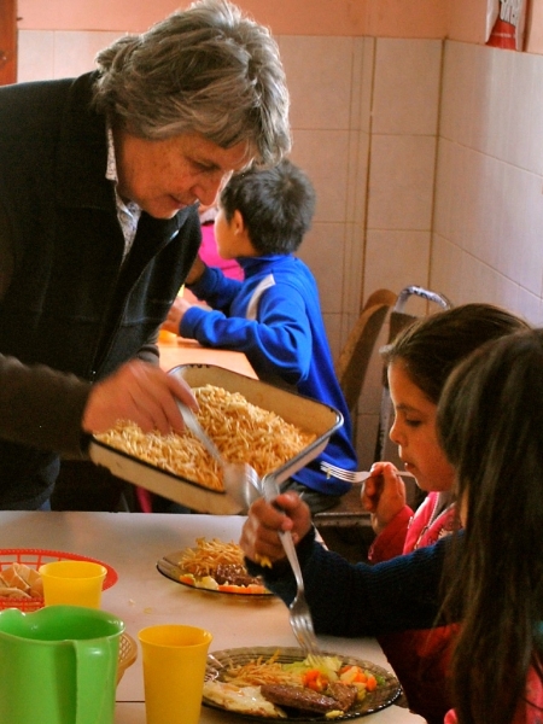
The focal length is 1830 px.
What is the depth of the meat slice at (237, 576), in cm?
244.2
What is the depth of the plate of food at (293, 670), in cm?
211.4
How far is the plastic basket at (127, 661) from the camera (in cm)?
207.7
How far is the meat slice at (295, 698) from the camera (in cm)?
206.8
